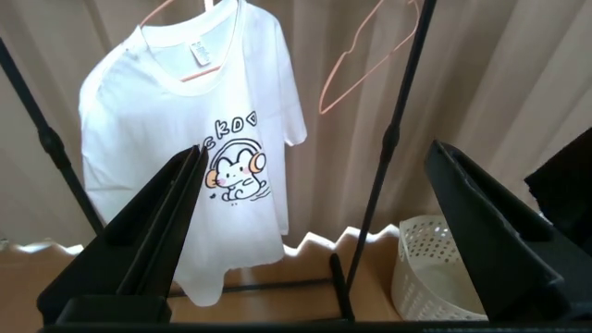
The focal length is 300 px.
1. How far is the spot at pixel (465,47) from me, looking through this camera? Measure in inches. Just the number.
32.5
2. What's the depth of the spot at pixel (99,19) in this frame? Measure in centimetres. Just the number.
67.1
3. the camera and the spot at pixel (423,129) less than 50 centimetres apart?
no
